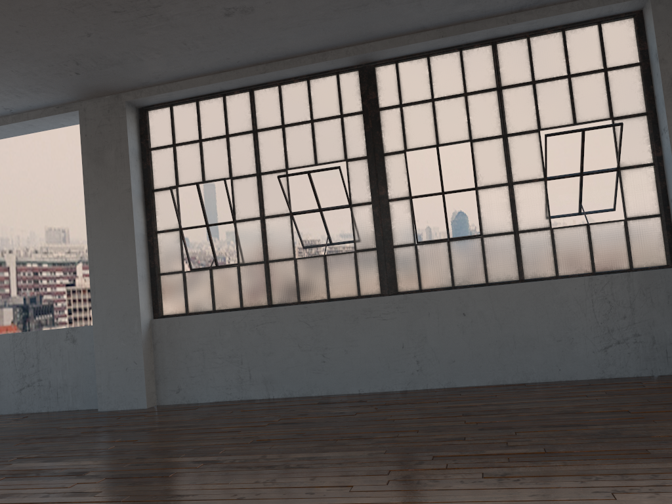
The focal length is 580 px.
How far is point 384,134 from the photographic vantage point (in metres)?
5.64

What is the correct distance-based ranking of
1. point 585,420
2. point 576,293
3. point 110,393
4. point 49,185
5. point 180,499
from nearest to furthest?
1. point 180,499
2. point 585,420
3. point 576,293
4. point 110,393
5. point 49,185

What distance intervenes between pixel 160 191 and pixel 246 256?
122 centimetres

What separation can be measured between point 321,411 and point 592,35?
409cm

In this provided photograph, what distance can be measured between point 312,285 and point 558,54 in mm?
3130

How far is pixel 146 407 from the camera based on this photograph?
5.83 m

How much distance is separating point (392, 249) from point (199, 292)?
81.3 inches

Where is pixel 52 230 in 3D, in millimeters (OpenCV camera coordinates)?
(-4874, -646, 10014)

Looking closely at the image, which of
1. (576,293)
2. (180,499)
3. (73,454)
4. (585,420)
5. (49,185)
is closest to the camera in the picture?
(180,499)

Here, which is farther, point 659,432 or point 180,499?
point 659,432

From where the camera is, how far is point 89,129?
6.14 metres

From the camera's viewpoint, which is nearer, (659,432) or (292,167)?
(659,432)

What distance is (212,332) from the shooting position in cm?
589

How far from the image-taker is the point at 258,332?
19.0 ft

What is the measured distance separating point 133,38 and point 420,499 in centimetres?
439

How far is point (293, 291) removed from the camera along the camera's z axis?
579 centimetres

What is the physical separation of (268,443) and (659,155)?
406 cm

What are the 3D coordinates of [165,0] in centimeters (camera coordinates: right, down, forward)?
(-129, -203, 442)

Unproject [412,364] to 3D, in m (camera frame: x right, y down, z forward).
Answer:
(0.71, 0.89, 5.40)

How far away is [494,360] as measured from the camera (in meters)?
5.23

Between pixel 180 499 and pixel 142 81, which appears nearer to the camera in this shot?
pixel 180 499

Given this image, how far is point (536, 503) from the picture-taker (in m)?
2.23

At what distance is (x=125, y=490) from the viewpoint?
294cm
